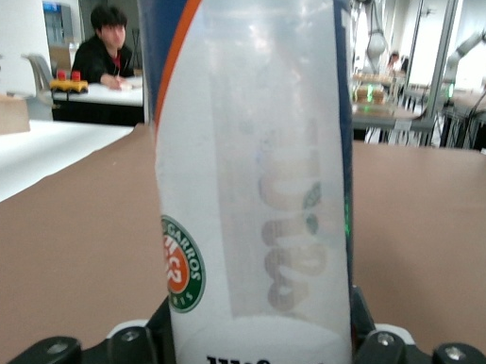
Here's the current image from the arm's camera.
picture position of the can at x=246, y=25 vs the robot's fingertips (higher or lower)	higher
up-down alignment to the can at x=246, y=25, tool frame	10.8 cm up
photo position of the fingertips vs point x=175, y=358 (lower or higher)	higher
